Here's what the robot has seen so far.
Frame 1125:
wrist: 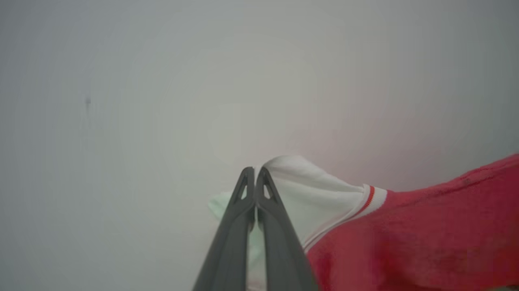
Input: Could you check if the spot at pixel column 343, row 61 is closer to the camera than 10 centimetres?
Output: no
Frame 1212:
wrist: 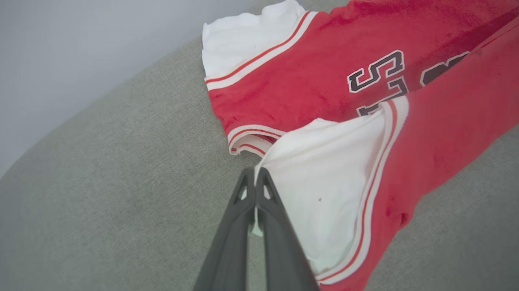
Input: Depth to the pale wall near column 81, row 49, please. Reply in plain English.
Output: The pale wall near column 81, row 49 sits 30.1 centimetres from the camera.
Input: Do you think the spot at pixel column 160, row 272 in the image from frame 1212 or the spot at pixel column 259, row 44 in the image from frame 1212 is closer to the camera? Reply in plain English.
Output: Looking at the spot at pixel column 160, row 272 in the image from frame 1212 and the spot at pixel column 259, row 44 in the image from frame 1212, the camera sits closer to the spot at pixel column 160, row 272 in the image from frame 1212.
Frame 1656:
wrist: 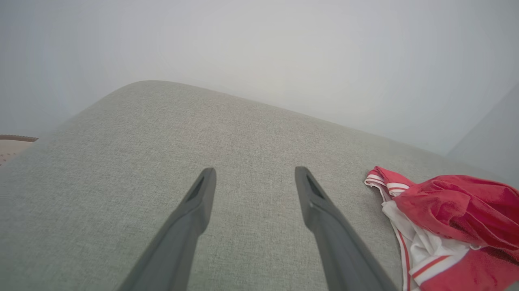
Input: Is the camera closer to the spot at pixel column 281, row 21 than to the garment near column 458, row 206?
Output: no
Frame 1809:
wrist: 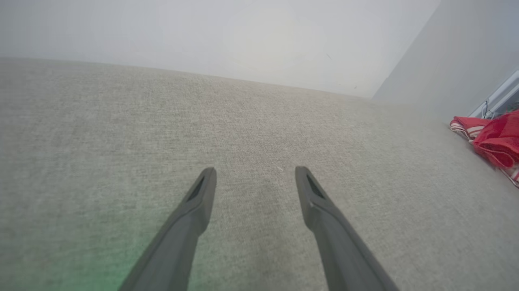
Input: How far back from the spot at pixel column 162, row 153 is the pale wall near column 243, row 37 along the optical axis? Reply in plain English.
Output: The offset in depth of the pale wall near column 243, row 37 relative to the spot at pixel column 162, row 153 is 25.4 centimetres.
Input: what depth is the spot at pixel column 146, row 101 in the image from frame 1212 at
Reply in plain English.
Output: The picture puts the spot at pixel column 146, row 101 in the image from frame 1212 at a depth of 26.2 centimetres.
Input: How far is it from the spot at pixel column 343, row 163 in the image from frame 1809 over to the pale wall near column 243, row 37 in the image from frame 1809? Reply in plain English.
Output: The spot at pixel column 343, row 163 in the image from frame 1809 and the pale wall near column 243, row 37 in the image from frame 1809 sit about 32.5 centimetres from each other.
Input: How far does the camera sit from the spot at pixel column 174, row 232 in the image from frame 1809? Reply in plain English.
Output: The distance between the camera and the spot at pixel column 174, row 232 in the image from frame 1809 comes out to 6.5 centimetres.
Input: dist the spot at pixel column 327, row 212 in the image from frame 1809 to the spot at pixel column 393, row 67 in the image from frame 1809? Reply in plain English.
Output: In the real scene, the spot at pixel column 327, row 212 in the image from frame 1809 and the spot at pixel column 393, row 67 in the image from frame 1809 are separated by 69.1 centimetres, point to point.
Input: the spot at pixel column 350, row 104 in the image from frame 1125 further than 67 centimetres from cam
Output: no
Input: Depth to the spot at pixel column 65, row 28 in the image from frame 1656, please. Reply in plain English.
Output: The picture puts the spot at pixel column 65, row 28 in the image from frame 1656 at a depth of 50.9 centimetres.
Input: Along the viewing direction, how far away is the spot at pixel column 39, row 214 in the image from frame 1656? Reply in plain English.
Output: The depth at the spot at pixel column 39, row 214 in the image from frame 1656 is 17.1 centimetres.
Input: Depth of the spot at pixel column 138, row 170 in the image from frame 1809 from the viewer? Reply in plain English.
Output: Looking through the camera, the spot at pixel column 138, row 170 in the image from frame 1809 is about 11.2 centimetres away.
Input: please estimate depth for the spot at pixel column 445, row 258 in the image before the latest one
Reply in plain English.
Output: The depth of the spot at pixel column 445, row 258 in the image before the latest one is 18.9 centimetres.
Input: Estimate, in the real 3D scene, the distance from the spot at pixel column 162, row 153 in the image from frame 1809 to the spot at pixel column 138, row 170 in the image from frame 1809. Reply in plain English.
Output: Taking depth into account, the spot at pixel column 162, row 153 in the image from frame 1809 and the spot at pixel column 138, row 170 in the image from frame 1809 are 1.8 centimetres apart.
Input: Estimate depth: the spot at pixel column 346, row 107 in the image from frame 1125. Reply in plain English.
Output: The distance between the camera and the spot at pixel column 346, row 107 in the image from frame 1125 comes out to 32.5 centimetres.
